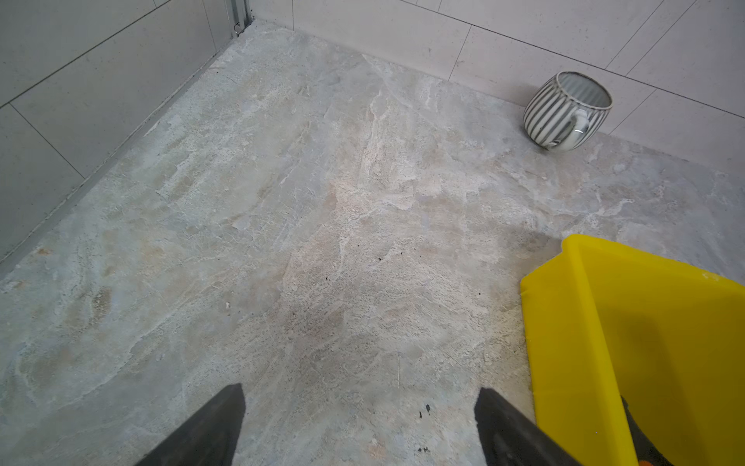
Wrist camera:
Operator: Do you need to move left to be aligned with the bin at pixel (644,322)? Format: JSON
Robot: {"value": false}
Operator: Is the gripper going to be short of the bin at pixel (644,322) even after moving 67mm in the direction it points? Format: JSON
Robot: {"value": true}
